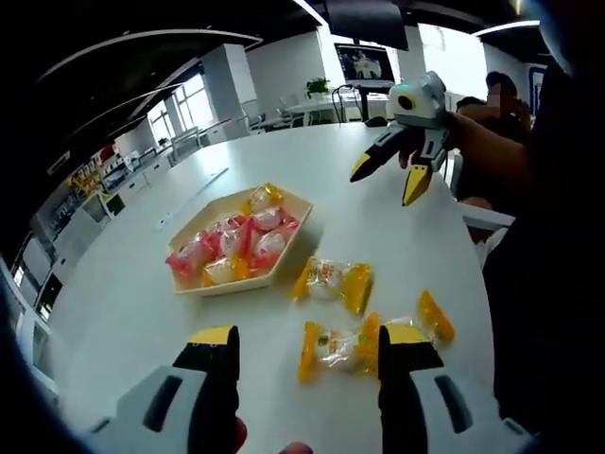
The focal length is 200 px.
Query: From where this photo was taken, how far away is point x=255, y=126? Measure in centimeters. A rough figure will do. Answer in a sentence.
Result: Point x=255, y=126 has a depth from the camera of 304 centimeters.
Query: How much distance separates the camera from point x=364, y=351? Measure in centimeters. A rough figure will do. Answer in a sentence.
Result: Point x=364, y=351 is at a depth of 12 centimeters.
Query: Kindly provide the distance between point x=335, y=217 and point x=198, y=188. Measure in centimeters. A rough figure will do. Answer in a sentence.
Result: In the real scene, point x=335, y=217 and point x=198, y=188 are separated by 41 centimeters, point to point.
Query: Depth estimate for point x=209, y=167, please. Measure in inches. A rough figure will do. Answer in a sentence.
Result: The distance from the camera to point x=209, y=167 is 25 inches.
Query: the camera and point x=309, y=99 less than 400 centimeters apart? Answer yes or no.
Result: yes
